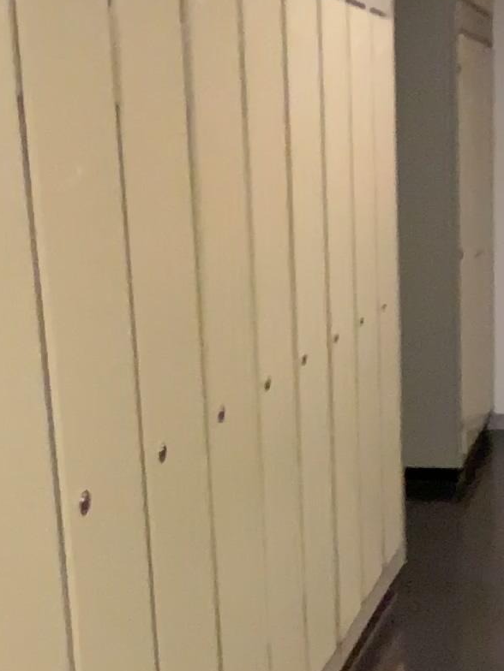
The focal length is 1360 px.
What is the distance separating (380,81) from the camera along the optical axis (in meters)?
3.72

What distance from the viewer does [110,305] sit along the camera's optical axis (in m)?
1.95

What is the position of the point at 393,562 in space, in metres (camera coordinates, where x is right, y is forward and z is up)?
(0.43, 4.11, -0.70)

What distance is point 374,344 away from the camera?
147 inches

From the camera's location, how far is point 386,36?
380 centimetres

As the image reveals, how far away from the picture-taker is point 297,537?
117 inches

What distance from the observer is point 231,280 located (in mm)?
2480

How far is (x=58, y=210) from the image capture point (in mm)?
1805

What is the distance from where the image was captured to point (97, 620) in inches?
73.6

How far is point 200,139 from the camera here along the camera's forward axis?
2.32 m

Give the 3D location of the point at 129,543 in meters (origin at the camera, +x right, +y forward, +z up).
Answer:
(-0.18, 1.98, -0.30)
